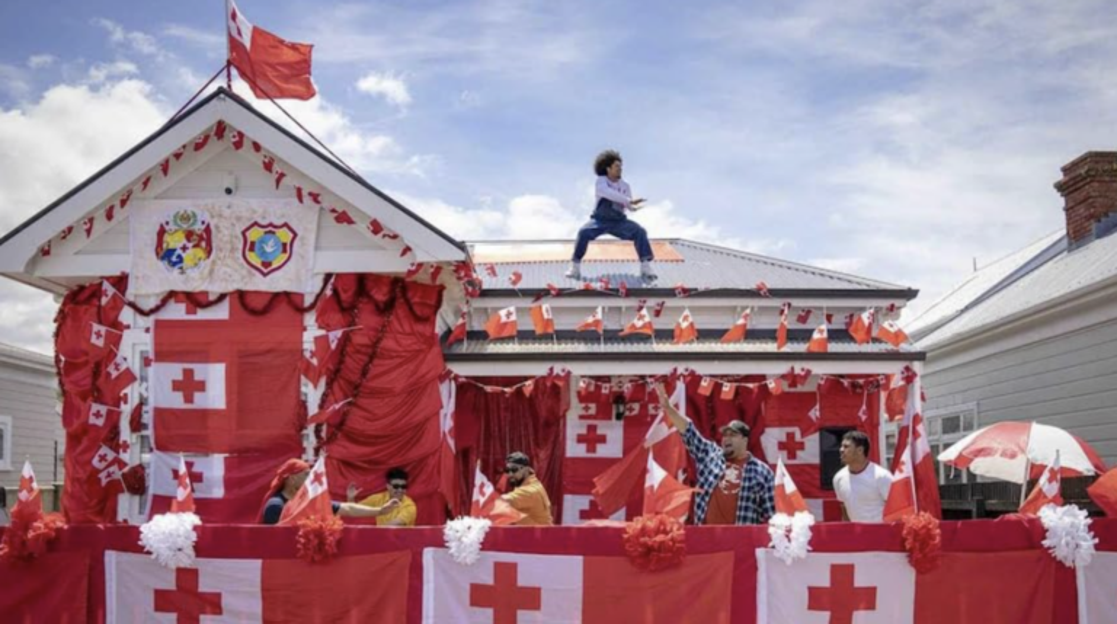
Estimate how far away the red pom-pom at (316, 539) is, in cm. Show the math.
Edges: (295, 537), (341, 537)
Real span ≈ 29.6 cm
Span in the image = 341 - 295 = 46 px
Focal length ≈ 1020 px
Distance = focal length * real span / span in the image = 1020 * 29.6 / 46 = 656.3 cm
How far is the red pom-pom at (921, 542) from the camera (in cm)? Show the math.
Edges: (917, 512), (926, 573)
Real span ≈ 38.8 cm
Span in the image = sqrt((926 - 917)^2 + (573 - 512)^2) = 62 px
Distance = focal length * real span / span in the image = 1020 * 38.8 / 62 = 638.3 cm
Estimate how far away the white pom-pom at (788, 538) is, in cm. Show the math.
Edges: (787, 514), (787, 564)
Real span ≈ 31.0 cm
Span in the image = 564 - 514 = 50 px
Distance = focal length * real span / span in the image = 1020 * 31.0 / 50 = 632.4 cm
